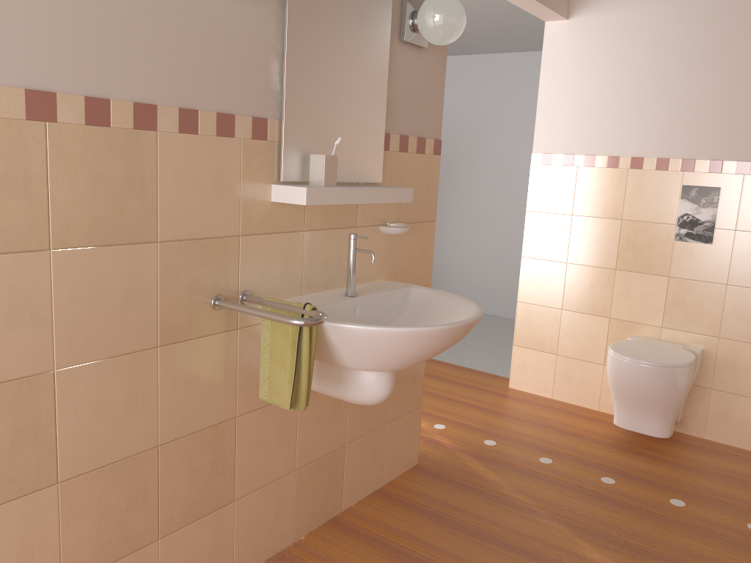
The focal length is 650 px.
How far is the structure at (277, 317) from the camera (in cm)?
172.6
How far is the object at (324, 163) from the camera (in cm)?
194.6
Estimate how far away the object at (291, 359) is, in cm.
179.3
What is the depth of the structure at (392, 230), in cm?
236.8
